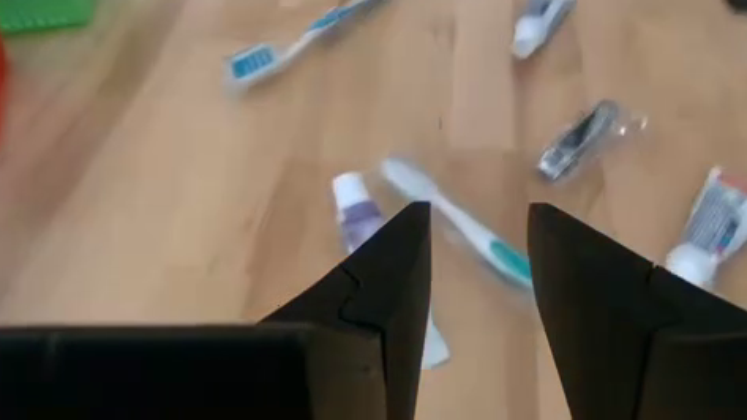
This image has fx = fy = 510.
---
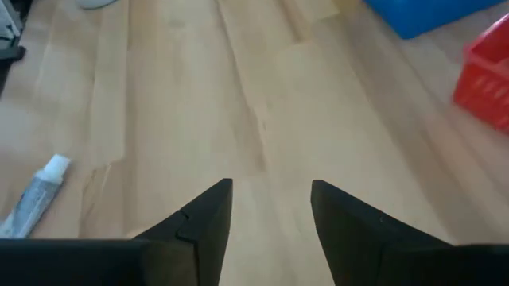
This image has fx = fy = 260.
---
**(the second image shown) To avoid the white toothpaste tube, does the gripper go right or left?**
Right.

